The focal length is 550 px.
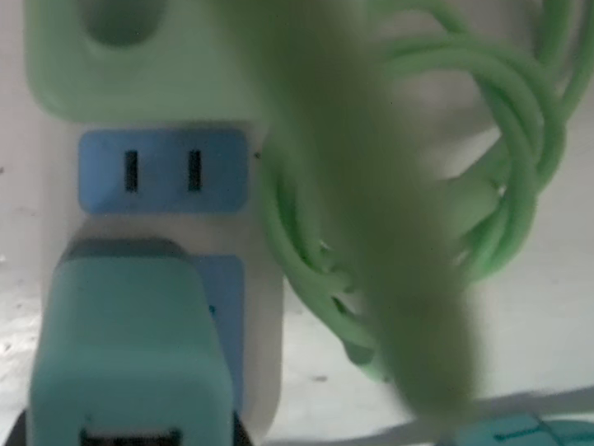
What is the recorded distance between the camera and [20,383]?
0.139 metres

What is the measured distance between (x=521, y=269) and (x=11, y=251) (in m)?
0.132

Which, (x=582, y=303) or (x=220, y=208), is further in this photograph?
(x=582, y=303)

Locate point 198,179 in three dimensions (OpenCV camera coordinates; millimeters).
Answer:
(-20, -8, 109)

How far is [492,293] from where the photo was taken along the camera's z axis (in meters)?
0.172

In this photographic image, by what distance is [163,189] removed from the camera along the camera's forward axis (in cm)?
10.8

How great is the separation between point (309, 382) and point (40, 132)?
9.4cm

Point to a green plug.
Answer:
(58, 78)

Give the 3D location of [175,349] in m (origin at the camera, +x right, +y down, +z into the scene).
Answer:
(-0.016, 0.015, 0.073)

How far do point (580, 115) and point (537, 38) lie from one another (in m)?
0.022

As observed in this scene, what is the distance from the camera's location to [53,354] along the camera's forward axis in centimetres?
6.8

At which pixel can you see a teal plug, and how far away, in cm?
[131, 368], 7.0 cm

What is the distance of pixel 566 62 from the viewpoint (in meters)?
0.160

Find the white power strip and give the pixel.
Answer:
[264, 368]

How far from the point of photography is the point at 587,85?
0.163m

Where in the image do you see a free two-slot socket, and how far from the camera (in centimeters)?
[161,173], 10.7 centimeters

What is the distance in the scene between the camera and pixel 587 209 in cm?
17.3

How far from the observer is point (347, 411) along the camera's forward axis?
0.168 metres
